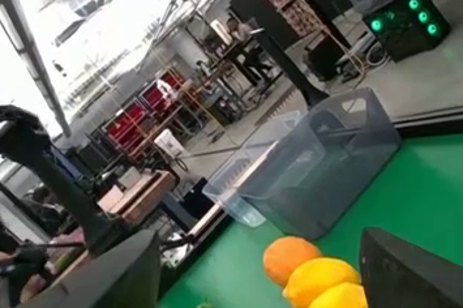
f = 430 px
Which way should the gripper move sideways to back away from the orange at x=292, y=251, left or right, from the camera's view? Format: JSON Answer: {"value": "left"}
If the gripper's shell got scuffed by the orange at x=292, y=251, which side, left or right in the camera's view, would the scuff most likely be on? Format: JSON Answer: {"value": "right"}
